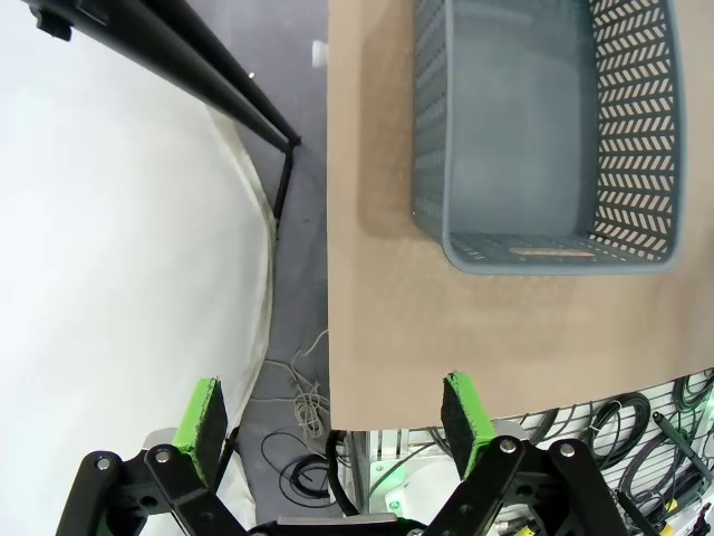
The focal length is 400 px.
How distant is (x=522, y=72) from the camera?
0.337 m

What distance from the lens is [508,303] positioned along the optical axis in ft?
1.285

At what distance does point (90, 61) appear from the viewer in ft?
1.113

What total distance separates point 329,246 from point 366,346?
10.4cm

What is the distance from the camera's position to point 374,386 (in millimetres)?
397

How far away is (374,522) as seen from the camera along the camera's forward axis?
0.263 feet

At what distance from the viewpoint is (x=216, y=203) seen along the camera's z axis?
79.0 cm

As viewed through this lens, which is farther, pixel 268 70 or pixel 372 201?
pixel 268 70

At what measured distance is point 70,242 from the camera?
330mm

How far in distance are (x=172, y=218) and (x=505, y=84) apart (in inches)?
19.47

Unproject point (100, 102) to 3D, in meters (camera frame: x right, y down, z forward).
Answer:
(-0.295, -0.192, 0.373)

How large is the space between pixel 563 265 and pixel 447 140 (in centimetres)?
11.8

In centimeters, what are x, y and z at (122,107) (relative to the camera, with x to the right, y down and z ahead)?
(-29.6, -20.3, 42.2)

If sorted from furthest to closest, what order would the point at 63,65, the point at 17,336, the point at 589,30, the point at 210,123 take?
the point at 210,123 > the point at 589,30 > the point at 63,65 > the point at 17,336

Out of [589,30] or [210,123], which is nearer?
[589,30]

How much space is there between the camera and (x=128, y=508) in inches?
3.30

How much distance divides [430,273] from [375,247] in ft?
0.190

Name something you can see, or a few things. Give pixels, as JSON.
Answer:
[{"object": "basket", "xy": [547, 240]}]
